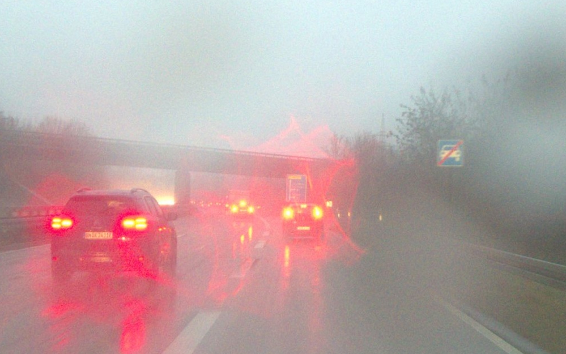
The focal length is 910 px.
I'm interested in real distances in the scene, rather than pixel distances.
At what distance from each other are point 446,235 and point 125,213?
30.6ft

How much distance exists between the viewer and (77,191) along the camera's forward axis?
14967 millimetres

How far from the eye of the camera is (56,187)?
1492 centimetres

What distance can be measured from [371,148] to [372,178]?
26.7 inches

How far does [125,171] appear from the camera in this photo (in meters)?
15.1

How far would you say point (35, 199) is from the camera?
48.6ft

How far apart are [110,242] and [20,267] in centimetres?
147

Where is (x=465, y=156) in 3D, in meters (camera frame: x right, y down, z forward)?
(4.35, -0.48, 21.65)

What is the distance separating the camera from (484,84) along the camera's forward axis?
21.6m

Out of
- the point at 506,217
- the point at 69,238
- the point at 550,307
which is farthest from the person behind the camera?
the point at 506,217

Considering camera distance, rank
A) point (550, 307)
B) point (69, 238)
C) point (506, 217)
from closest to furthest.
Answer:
1. point (550, 307)
2. point (69, 238)
3. point (506, 217)

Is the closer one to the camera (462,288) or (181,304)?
(181,304)

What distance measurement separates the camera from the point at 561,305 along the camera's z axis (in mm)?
12658

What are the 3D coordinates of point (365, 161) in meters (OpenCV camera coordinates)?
(1.99, -0.36, 22.03)

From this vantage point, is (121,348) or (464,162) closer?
(121,348)

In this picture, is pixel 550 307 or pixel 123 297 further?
pixel 123 297

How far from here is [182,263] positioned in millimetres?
15032

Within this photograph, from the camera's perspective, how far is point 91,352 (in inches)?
584

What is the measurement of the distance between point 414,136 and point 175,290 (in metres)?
8.88

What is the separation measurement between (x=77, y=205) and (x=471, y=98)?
10.5 meters

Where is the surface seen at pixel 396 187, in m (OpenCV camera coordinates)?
(2.74, 0.25, 21.83)

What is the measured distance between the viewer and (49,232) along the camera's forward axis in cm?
1482

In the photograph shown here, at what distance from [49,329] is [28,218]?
1.71 m
